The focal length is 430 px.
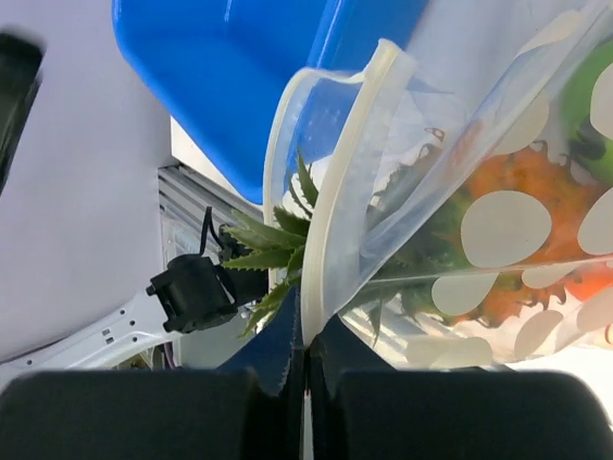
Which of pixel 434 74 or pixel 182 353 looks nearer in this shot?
pixel 434 74

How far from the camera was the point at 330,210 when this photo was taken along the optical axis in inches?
4.84

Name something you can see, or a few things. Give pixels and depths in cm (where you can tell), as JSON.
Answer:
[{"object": "zipper strip", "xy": [335, 181]}, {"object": "pineapple", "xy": [514, 191], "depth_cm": 22.0}]

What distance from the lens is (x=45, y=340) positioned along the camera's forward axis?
2.437 feet

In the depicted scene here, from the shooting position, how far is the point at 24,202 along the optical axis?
62.9 centimetres

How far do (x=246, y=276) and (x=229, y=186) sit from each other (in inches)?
5.57

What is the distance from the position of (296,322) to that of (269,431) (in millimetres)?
59

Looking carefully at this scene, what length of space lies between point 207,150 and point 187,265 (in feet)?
0.544

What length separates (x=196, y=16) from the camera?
492mm

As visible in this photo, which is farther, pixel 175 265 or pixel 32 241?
pixel 32 241

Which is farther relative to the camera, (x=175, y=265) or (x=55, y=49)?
(x=55, y=49)

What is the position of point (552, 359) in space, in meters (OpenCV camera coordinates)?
(0.193, 0.102, 0.327)

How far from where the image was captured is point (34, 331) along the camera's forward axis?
28.45 inches

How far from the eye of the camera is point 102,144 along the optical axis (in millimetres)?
674

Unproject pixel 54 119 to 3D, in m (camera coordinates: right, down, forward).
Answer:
(-0.360, -0.158, 0.611)

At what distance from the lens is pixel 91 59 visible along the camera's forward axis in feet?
2.007

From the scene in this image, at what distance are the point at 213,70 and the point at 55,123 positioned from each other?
0.985 feet

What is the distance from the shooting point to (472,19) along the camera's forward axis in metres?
0.312
